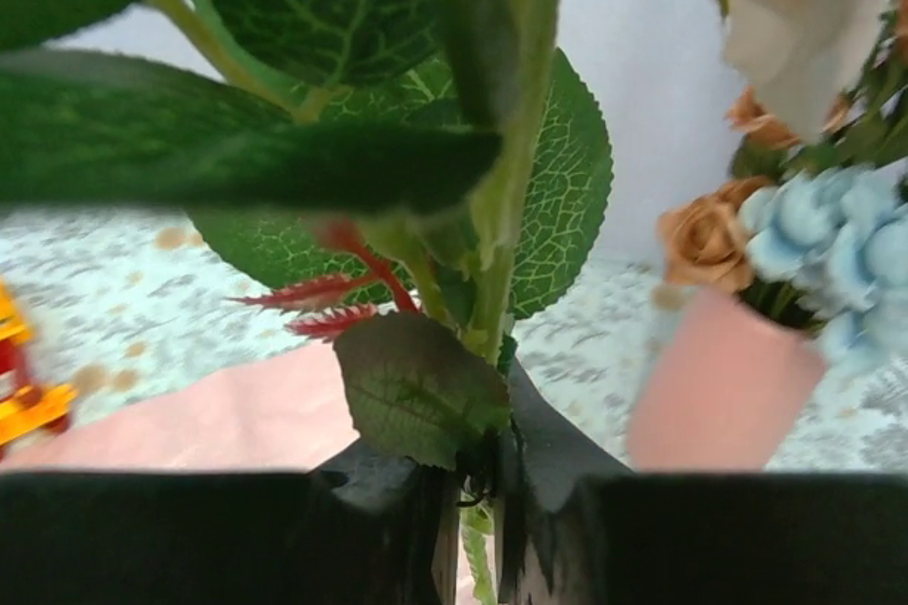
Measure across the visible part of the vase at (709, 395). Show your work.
Real size ≈ 10.4 cm
Edge pixels: (655, 366), (785, 435)
Apparent size = √((785 − 655)² + (435 − 366)²) = 147 px
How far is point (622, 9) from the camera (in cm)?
51.9
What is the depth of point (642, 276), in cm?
74.1
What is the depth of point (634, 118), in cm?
59.9
